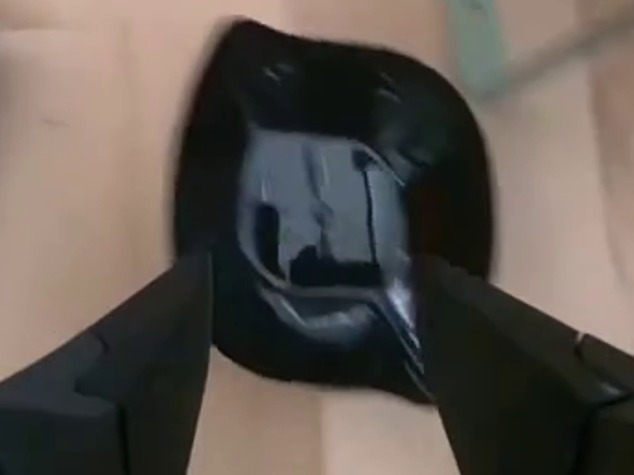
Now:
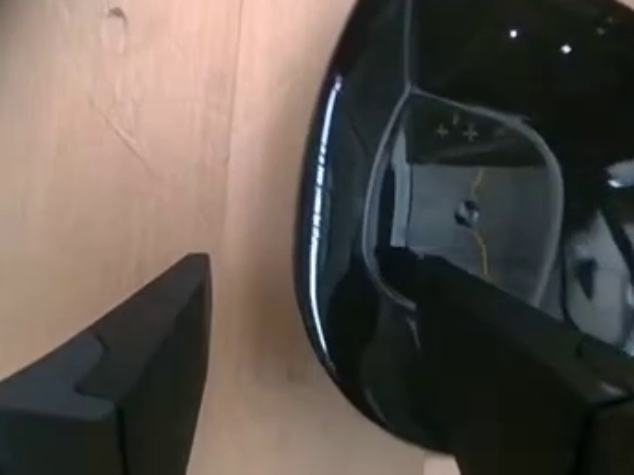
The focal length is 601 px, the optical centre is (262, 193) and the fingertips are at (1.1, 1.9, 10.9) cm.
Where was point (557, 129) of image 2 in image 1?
[377, 140]
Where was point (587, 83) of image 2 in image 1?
[387, 108]
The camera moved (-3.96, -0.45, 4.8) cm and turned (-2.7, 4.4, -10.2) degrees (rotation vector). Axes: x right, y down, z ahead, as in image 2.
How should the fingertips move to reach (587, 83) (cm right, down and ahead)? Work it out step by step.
In image 1: (387, 108)
Lens distortion: small
Without the rotation = (387, 108) rotated by (2.7, -4.4, 10.2) degrees = (356, 100)
Parallax in x = 356 - 587 = -231 px
Pixels from centre = 356 - 262 = 94 px
Depth = (focal length * move right - pixels from centre * move ahead) / parallax = (601 * (-3.96) - 94 * 4.8) / (-231) = (-2379.96 - 451.2) / (-231) = -2831.16 / (-231) = 12.3 cm
Right of the camera = (x - centre x) * depth / focal length = (587 - 262) * 12.3 / 601 = 6.7 cm
Down from the camera = (y - centre y) * depth / focal length = (83 - 193) * 12.3 / 601 = -2.3 cm
Offset = (right, down, depth) - fingertips = (6.7, -2.3, 12.3) - (1.1, 1.9, 10.9) = (5.6, -4.2, 1.4) cm
Between the fingers? no
